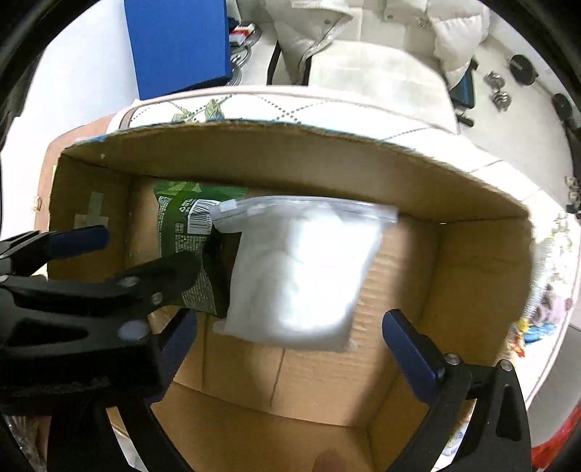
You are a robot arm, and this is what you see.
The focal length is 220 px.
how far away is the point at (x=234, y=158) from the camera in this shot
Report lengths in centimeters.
11.6 cm
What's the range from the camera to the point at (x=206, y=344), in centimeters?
20.1 cm
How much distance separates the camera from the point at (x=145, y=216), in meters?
0.196 m
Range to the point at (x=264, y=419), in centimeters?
19.4 cm
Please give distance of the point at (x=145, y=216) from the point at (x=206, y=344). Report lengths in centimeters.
14.5 cm
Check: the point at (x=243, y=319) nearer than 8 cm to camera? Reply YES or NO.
NO
